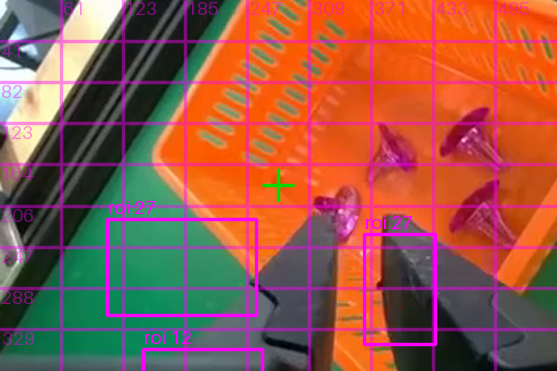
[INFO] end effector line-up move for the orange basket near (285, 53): Left 2.6 cm and up 1.1 cm.
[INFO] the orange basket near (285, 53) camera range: 24.2 cm.
